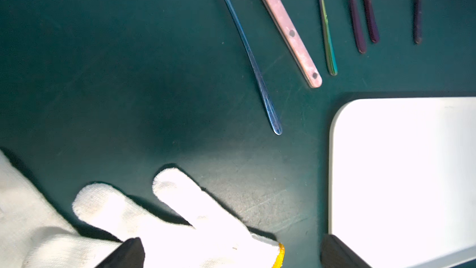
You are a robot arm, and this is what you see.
(1) Robot, is the white tray seen at 418,152 under 20 centimeters from your finger tips? Format: JSON
Solution: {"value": false}
(2) Robot, is the white glove seen at 208,254 under 20 centimeters from your finger tips? Format: JSON
Solution: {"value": true}
